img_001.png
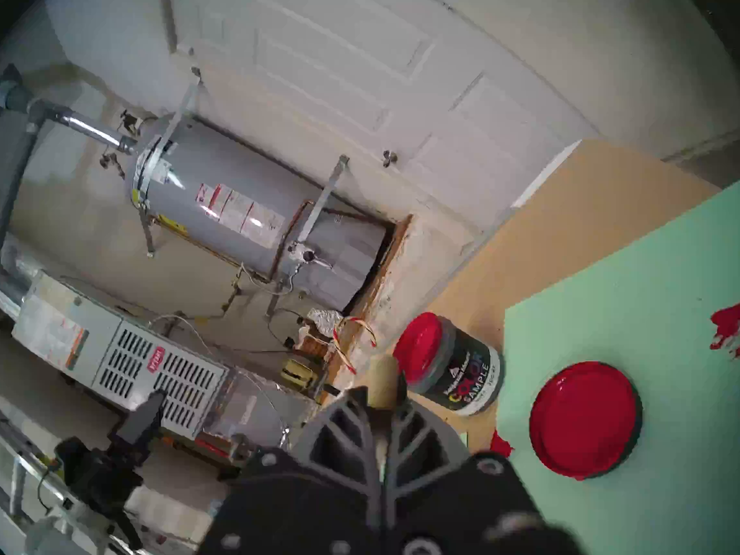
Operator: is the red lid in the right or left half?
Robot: right
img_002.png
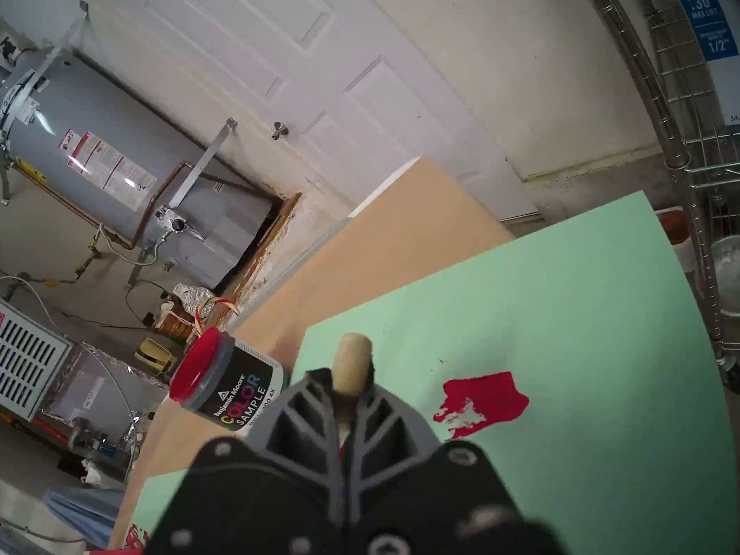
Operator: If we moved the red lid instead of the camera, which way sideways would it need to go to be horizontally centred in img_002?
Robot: right
